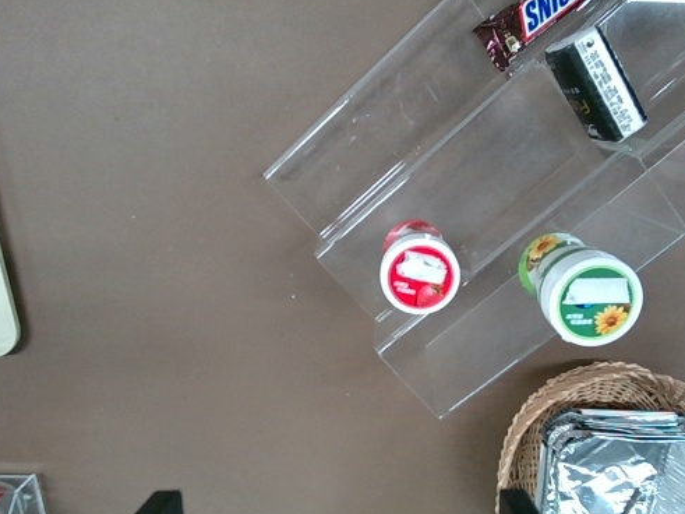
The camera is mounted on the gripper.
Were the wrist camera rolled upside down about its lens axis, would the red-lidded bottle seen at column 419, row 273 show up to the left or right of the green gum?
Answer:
Right
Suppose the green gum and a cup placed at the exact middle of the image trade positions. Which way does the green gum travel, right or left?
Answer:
Left
